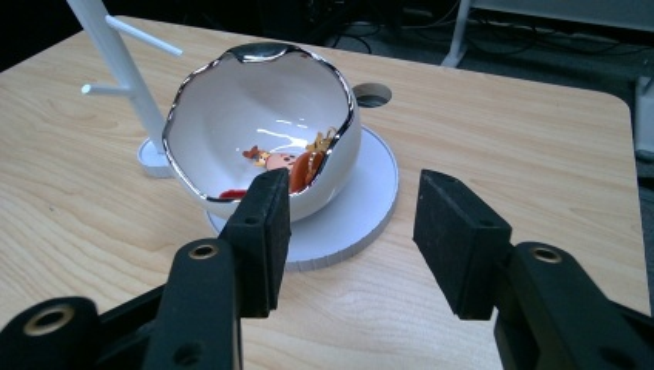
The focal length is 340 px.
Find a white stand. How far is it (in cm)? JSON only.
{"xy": [101, 25], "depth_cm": 23.9}
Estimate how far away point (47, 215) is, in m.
0.31
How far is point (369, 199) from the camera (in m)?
0.27
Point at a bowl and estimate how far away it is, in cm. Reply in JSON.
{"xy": [264, 113], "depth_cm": 29.1}
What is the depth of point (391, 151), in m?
0.30
